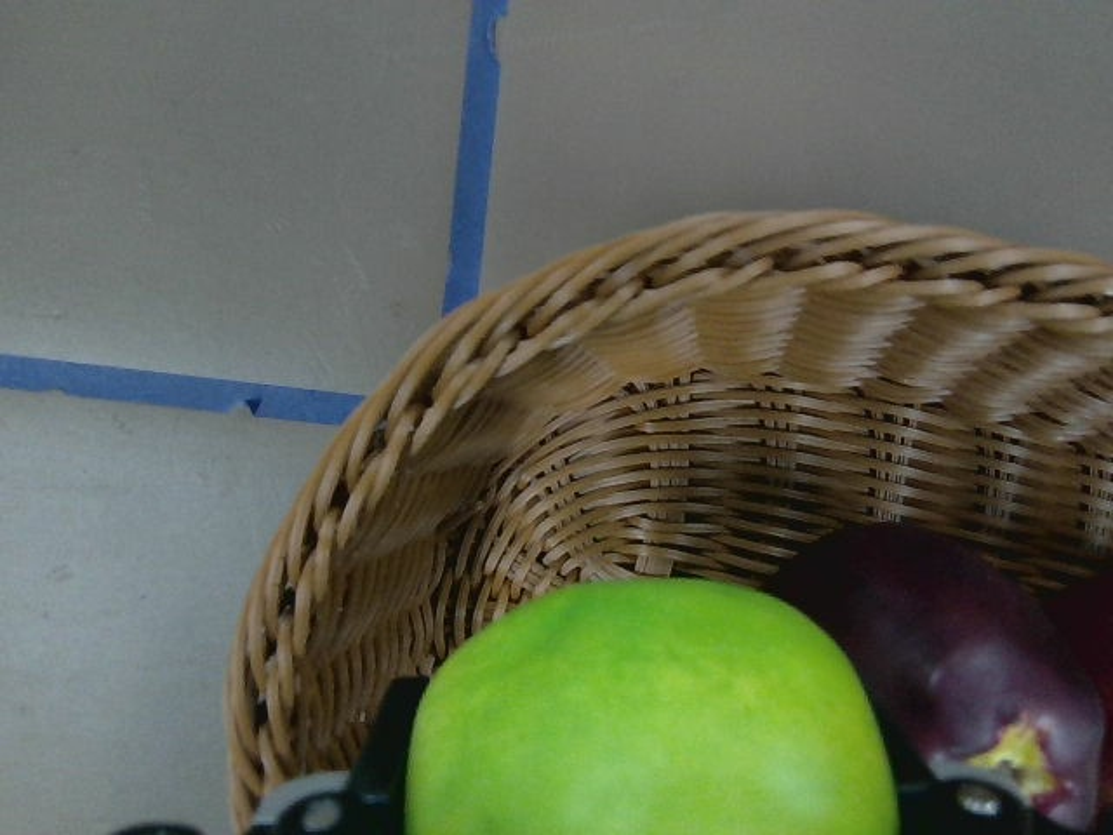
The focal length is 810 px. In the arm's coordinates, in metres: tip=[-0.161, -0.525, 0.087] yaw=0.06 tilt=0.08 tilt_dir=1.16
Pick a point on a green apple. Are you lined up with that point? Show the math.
Green apple: at (653, 714)
Where the gripper would land: (619, 708)
Error right in the image ~ 0.002 m
Error up in the image ~ 0.014 m
Image right, in the arm's axes = (cos(yaw), sin(yaw)) = (cos(0.06), sin(0.06)) = (0.998, 0.060)
Image up, in the arm's axes = (-sin(yaw), cos(yaw)) = (-0.060, 0.998)
Move = error right * image right + error up * image up = 0.002 * (0.998, 0.060) + 0.014 * (-0.060, 0.998) = (0.001, 0.014) m
New position = tip + move = (-0.161, -0.525) + (0.001, 0.014) = (-0.160, -0.511) m
Distance to move = sqrt(0.001**2 + 0.014**2) = 0.014 m
Lined up (within 0.02 m)? 0.014 < 0.02, so yes
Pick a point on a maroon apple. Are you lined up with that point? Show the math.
Maroon apple: at (948, 653)
Where the gripper would land: (619, 708)
Error right in the image ~ 0.071 m
Error up in the image ~ 0.006 m
Image right, in the arm's axes = (cos(yaw), sin(yaw)) = (cos(0.06), sin(0.06)) = (0.998, 0.060)
Image up, in the arm's axes = (-sin(yaw), cos(yaw)) = (-0.060, 0.998)
Move = error right * image right + error up * image up = 0.071 * (0.998, 0.060) + 0.006 * (-0.060, 0.998) = (0.070, 0.010) m
New position = tip + move = (-0.161, -0.525) + (0.070, 0.010) = (-0.091, -0.515) m
Distance to move = sqrt(0.070**2 + 0.010**2) = 0.071 m
Lined up (within 0.02 m)? 0.071 >= 0.02, so no
